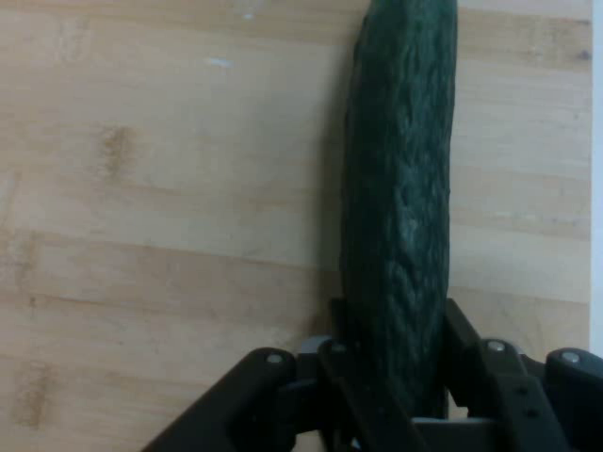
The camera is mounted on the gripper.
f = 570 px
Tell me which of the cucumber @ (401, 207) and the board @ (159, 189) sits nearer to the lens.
The cucumber.
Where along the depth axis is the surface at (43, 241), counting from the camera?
21.9 centimeters.
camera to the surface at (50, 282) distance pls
21.6 centimeters.
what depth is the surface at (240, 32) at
23.4 centimeters.
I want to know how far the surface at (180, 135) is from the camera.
22.6 centimeters.
